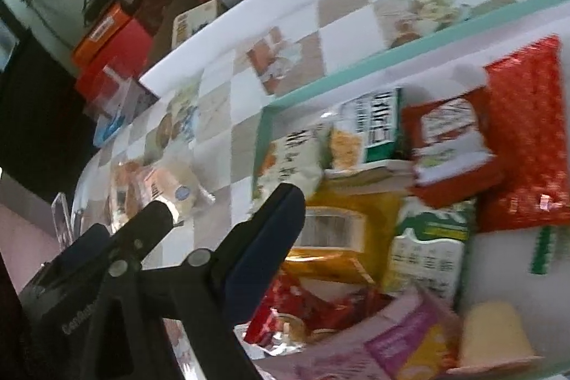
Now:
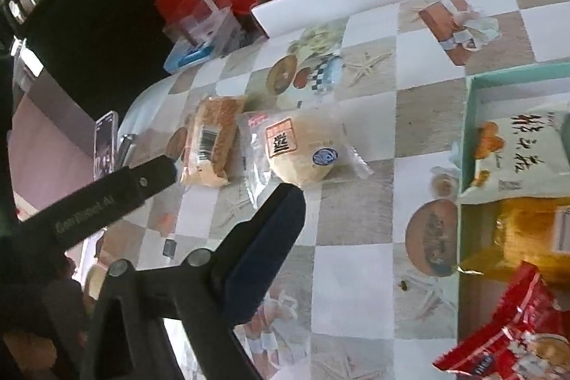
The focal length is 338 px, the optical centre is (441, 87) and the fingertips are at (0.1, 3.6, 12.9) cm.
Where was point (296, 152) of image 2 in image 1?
[164, 194]
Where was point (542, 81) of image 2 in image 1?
[321, 94]
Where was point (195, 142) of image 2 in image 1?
[114, 202]
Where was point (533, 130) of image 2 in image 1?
[298, 143]
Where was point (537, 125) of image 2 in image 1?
[303, 138]
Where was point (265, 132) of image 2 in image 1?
[145, 183]
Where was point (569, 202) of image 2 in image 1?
[314, 204]
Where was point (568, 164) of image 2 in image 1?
[320, 170]
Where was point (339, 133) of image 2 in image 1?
[189, 172]
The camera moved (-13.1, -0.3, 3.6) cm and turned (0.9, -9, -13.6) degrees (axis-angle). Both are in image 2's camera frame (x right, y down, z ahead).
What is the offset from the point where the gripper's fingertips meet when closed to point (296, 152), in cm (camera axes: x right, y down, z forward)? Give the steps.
In image 1: (164, 194)
Lens distortion: too large to triangulate
Depth ≈ 22.2 cm
Right of the camera ≈ -10.4 cm
Down from the camera ≈ 4.6 cm
From the fingertips = (right, down, depth) - fingertips = (-10.4, 4.6, 22.2) - (0.1, 3.6, 12.9) = (-10.5, 1.0, 9.3) cm
Is that point where the fingertips would close? no
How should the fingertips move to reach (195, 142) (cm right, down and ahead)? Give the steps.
In image 1: (114, 202)
Lens distortion: too large to triangulate
Depth ≈ 25.5 cm
Right of the camera ≈ -23.3 cm
Down from the camera ≈ 5.2 cm
From the fingertips = (right, down, depth) - fingertips = (-23.3, 5.2, 25.5) - (0.1, 3.6, 12.9) = (-23.4, 1.6, 12.6) cm
Is that point where the fingertips would close? no
